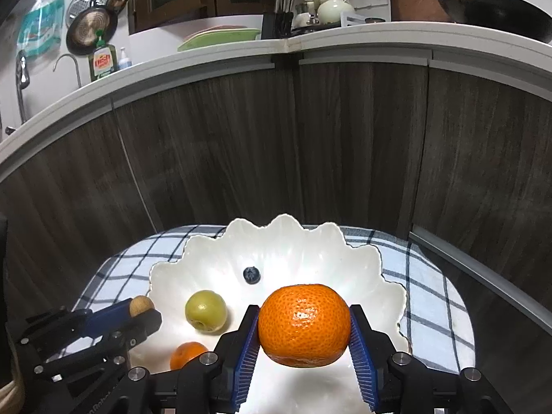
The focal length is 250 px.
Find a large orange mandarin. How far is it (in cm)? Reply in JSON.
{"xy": [303, 322], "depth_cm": 9.7}
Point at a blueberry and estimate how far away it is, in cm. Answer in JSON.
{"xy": [251, 274], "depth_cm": 31.3}
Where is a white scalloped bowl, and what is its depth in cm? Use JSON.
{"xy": [294, 411], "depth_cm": 19.0}
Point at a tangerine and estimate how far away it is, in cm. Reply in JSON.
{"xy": [189, 351], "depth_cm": 20.5}
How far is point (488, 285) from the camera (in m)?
0.369
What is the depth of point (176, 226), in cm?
57.5
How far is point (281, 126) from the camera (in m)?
0.623
